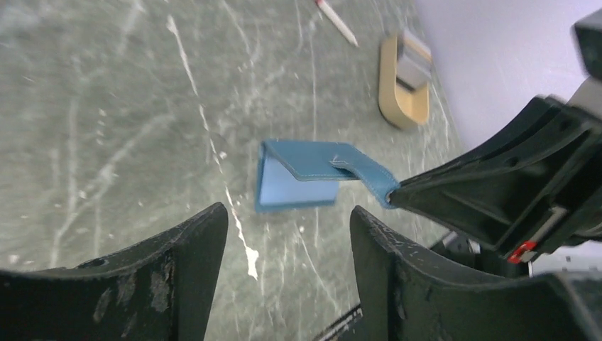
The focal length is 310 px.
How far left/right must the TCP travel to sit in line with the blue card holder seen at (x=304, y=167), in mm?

Right: 8 mm

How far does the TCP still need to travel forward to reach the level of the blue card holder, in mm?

About 81 mm

